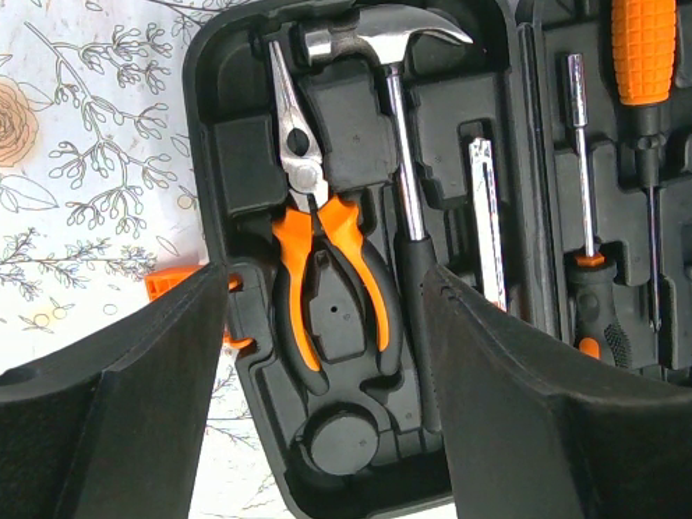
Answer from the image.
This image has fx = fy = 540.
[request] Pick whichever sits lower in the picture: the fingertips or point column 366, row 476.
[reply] point column 366, row 476
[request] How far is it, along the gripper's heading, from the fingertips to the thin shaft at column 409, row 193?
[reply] 0.083 metres
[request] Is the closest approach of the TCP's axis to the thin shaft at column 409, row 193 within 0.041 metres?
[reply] no
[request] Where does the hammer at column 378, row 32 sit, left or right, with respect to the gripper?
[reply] right
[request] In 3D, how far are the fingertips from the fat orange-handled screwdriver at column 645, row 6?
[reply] 0.200 metres
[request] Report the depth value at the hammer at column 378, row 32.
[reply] 0.228 metres
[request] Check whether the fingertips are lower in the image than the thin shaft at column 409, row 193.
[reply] yes
